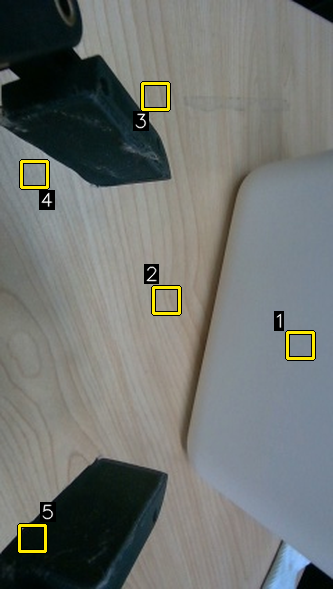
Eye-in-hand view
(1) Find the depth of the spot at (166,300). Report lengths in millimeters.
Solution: 201 millimeters
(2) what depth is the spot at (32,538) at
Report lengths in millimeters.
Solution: 69 millimeters
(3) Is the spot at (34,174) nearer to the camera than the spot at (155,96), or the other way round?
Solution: The spot at (34,174)
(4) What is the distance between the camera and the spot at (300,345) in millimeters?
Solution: 174 millimeters
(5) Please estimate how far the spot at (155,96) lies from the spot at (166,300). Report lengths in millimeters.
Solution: 122 millimeters
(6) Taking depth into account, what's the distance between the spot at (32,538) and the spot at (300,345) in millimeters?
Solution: 154 millimeters
